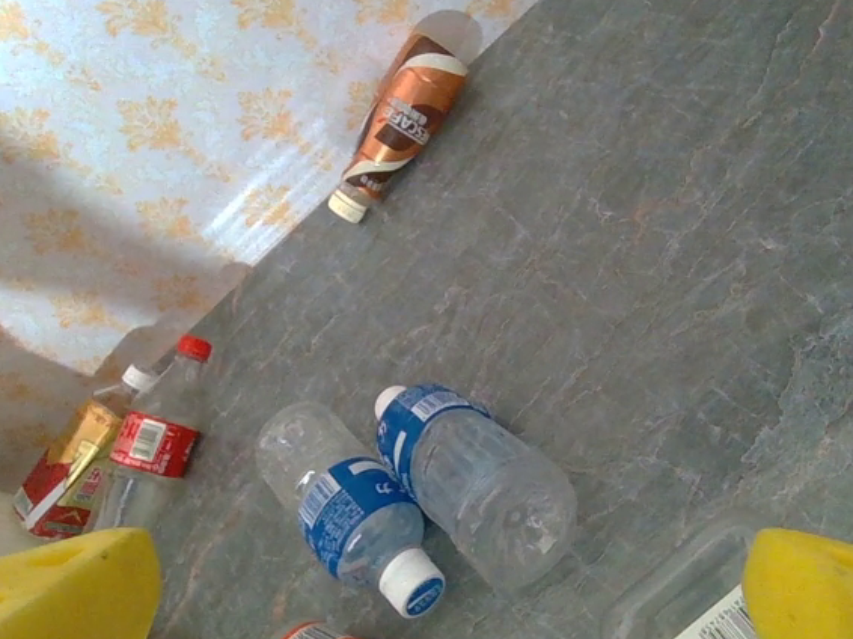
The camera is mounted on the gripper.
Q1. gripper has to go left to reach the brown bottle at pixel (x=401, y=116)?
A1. Yes

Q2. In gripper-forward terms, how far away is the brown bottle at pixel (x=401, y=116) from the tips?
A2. Estimated 45 cm.

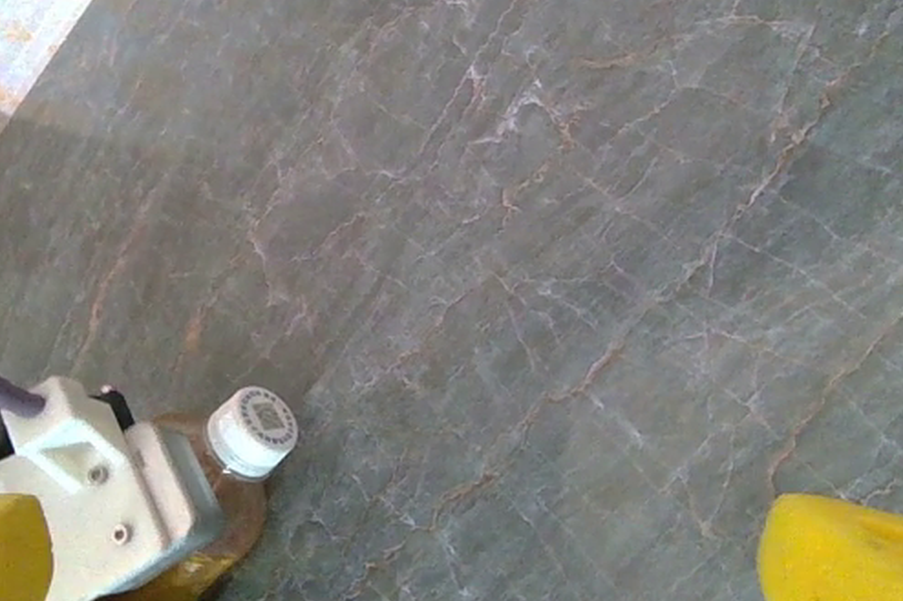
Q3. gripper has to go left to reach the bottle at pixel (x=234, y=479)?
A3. Yes

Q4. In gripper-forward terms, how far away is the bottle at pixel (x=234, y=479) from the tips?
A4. Estimated 14 cm.

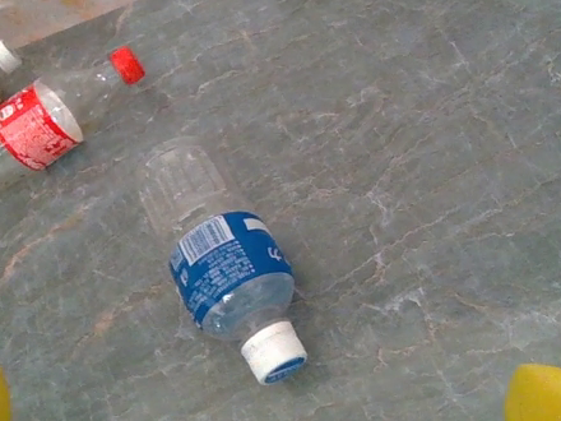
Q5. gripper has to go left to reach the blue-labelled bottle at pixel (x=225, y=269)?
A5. Yes

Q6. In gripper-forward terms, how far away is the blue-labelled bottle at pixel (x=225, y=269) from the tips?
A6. Estimated 16 cm.

